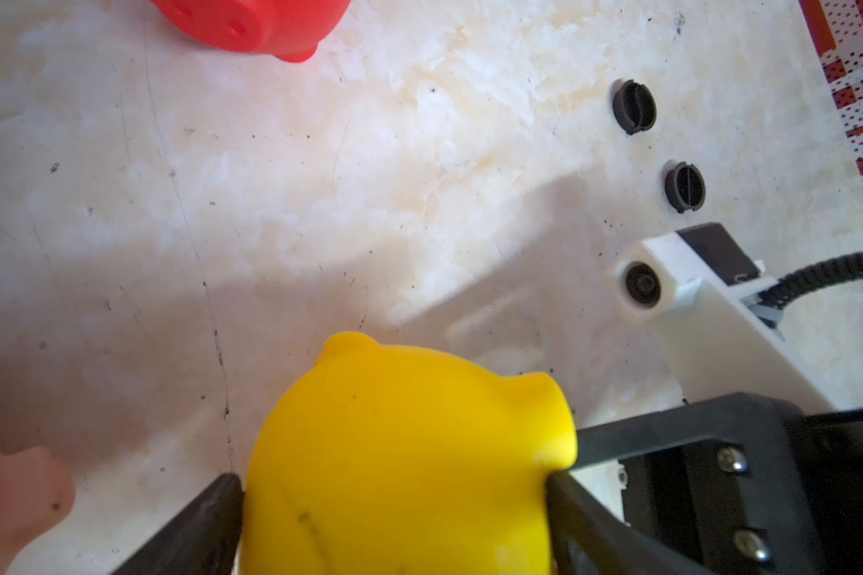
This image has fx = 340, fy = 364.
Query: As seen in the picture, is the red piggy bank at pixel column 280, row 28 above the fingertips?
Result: yes
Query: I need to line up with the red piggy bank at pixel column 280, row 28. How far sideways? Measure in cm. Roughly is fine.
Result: 4 cm to the left
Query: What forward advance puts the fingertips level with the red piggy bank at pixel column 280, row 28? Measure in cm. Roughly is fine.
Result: 9 cm
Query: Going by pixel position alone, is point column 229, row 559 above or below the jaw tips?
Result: below
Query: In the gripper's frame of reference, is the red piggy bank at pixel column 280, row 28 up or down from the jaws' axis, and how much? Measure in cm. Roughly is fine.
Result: 11 cm up
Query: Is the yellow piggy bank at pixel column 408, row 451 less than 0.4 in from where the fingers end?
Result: no
